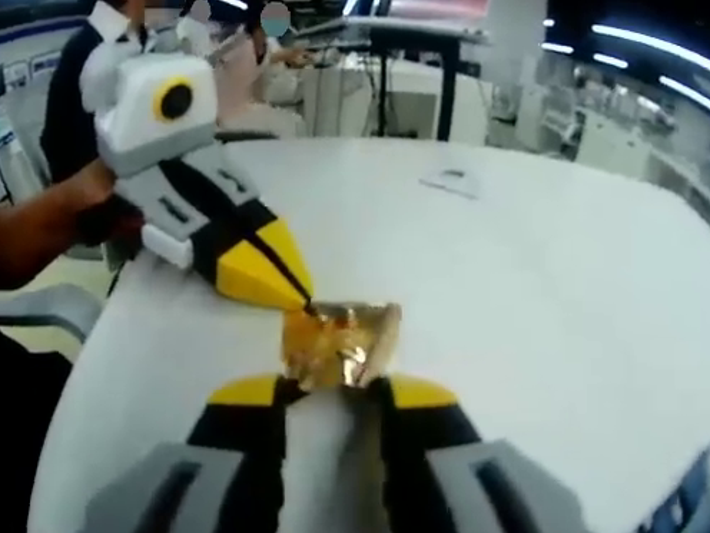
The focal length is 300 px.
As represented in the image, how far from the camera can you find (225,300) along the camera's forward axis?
16.3 cm

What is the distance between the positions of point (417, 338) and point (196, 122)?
0.585 ft

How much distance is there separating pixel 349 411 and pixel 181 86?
187 mm

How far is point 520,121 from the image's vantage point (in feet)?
9.53

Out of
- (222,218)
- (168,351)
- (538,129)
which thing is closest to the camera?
(168,351)

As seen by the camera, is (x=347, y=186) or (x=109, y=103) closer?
(x=109, y=103)

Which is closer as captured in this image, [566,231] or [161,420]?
[161,420]

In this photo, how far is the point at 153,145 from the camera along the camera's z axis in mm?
133

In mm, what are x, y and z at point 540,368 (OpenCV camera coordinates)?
(101, 57, 134)

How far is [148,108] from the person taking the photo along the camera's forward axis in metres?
0.12

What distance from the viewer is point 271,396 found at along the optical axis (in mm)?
95

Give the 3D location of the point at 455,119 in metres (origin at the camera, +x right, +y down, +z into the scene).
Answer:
(0.671, -0.934, 1.705)

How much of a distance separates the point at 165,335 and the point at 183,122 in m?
0.12

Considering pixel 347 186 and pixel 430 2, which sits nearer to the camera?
pixel 347 186

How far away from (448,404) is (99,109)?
22.6cm

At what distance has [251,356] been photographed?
137 millimetres

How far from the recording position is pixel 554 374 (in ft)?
0.43

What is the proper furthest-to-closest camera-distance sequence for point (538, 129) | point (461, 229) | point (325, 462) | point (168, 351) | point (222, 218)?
point (538, 129), point (461, 229), point (222, 218), point (168, 351), point (325, 462)

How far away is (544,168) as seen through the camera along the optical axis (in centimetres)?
37.6

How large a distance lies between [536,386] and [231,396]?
5.60 inches

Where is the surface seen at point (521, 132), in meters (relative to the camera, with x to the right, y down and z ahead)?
(2.025, -1.543, 2.930)

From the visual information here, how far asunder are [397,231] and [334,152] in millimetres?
178

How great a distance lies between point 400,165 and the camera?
323 millimetres
